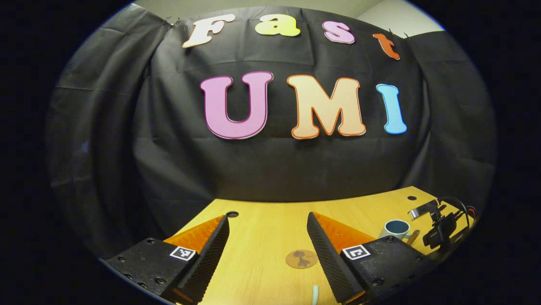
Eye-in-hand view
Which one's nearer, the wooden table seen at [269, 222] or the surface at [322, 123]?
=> wooden table seen at [269, 222]
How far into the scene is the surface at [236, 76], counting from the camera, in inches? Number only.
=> 21.8
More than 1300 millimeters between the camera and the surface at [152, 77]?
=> no
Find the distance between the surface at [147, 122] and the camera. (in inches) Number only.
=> 21.7
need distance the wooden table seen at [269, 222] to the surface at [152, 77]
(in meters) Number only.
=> 0.953
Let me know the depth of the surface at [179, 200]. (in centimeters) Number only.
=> 59.8
